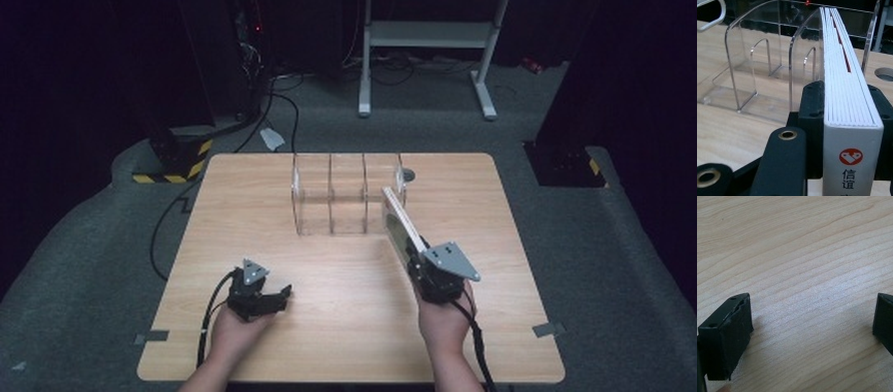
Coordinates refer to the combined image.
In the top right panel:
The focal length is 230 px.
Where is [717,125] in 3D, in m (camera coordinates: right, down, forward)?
(-0.104, 0.037, 0.319)

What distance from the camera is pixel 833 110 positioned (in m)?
0.07

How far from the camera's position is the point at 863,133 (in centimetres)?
6.7

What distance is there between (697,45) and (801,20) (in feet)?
0.53

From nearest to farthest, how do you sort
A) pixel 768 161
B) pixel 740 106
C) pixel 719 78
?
1. pixel 768 161
2. pixel 740 106
3. pixel 719 78

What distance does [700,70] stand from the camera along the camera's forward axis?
35.3 centimetres

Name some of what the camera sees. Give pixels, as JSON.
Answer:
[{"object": "rack", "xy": [722, 48]}, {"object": "book", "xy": [837, 48]}]

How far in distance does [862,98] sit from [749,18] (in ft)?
0.84

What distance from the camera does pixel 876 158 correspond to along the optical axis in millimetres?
72

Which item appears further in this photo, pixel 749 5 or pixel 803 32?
pixel 749 5

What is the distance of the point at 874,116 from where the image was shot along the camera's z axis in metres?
0.07

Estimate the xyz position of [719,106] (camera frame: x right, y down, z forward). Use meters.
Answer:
(-0.111, 0.013, 0.348)

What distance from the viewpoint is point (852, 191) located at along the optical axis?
3.11 inches

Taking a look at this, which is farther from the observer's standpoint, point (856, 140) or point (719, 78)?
point (719, 78)

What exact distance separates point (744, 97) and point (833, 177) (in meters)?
0.27

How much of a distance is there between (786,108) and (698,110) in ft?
0.41

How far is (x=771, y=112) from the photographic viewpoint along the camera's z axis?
1.086 feet

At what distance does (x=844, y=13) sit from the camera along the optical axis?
12.69 inches
